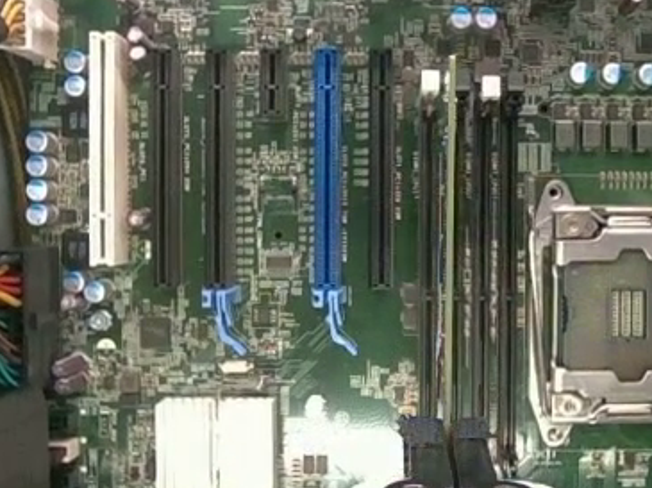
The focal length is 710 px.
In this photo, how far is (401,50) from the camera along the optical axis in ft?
0.88

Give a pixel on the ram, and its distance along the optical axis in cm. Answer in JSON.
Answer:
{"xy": [451, 231], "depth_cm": 26.3}

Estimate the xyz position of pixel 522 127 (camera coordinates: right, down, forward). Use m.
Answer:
(0.076, -0.045, 0.264)

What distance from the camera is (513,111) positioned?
258 millimetres

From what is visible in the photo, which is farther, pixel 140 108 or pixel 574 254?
pixel 140 108

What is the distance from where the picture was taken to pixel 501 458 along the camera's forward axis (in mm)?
269

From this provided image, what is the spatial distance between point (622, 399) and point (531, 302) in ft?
0.17

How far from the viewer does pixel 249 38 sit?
0.27 m

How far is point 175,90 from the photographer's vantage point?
0.27 metres

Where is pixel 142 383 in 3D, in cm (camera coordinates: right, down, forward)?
(-7.0, 5.4, 28.5)

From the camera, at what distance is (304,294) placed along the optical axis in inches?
10.88

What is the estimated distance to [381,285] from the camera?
27.0 centimetres

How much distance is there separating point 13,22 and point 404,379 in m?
0.19

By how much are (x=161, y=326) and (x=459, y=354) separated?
116mm

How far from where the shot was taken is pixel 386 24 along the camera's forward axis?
0.880 feet

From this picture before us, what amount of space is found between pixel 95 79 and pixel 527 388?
0.654 ft
